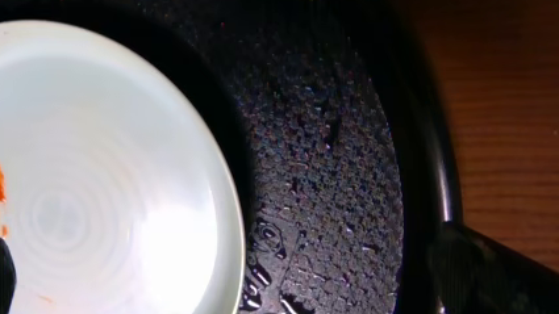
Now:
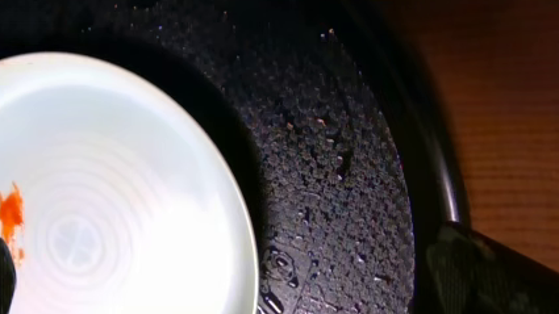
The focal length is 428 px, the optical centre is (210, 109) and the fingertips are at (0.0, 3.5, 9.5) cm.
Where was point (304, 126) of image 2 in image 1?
[291, 95]
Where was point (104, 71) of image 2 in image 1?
[86, 41]
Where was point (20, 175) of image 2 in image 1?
[1, 151]
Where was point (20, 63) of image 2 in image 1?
out of view
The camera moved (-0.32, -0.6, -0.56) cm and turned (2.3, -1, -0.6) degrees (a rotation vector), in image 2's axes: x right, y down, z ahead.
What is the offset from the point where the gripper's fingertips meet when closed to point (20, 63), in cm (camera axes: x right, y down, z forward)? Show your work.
Match in image 1: out of view, so can't triangulate
Depth ≈ 19.8 cm
Right of the camera = (x − centre x) × depth ÷ focal length = (20 − 210) × 19.8 ÷ 428 = -8.8 cm
Down from the camera = (y − centre y) × depth ÷ focal length = (63 − 109) × 19.8 ÷ 428 = -2.1 cm
From the fingertips = (right, down, depth) − fingertips = (-8.8, -2.1, 19.8) − (0.0, 3.5, 9.5) = (-8.8, -5.6, 10.3) cm
If I closed now, would that point be between the fingertips? no
